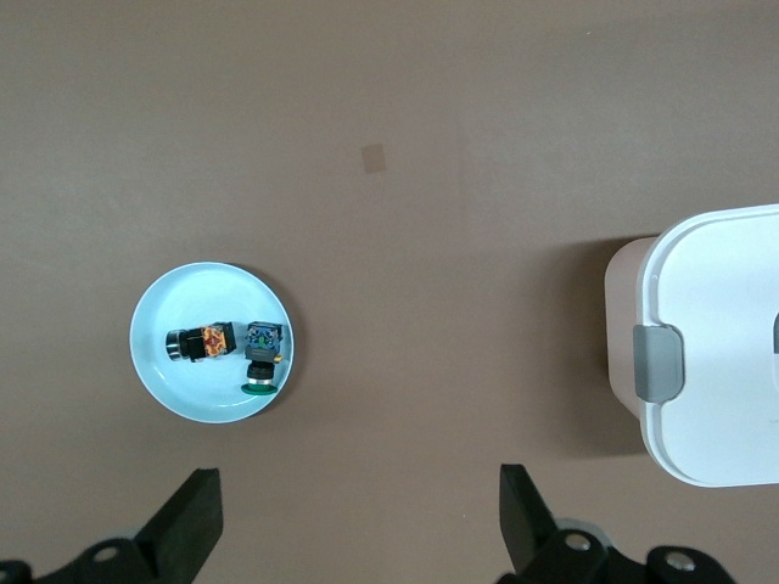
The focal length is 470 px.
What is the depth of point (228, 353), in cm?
52.4
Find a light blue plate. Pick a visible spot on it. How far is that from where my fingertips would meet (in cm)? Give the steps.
Where the fingertips would meet: at (363, 475), depth ≈ 16.4 cm
Light blue plate: at (203, 292), depth ≈ 53.5 cm
Ahead = object depth − fingertip depth = 53.5 − 16.4 = 37.1 cm
Right of the fingertips ≈ -20.5 cm
Down from the fingertips ≈ -6.8 cm
Straight-line distance = √(ahead² + right² + down²) = √(37.1² + (-20.5)² + (-6.8)²) = 42.9 cm
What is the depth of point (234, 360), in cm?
54.4
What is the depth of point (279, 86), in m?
0.51
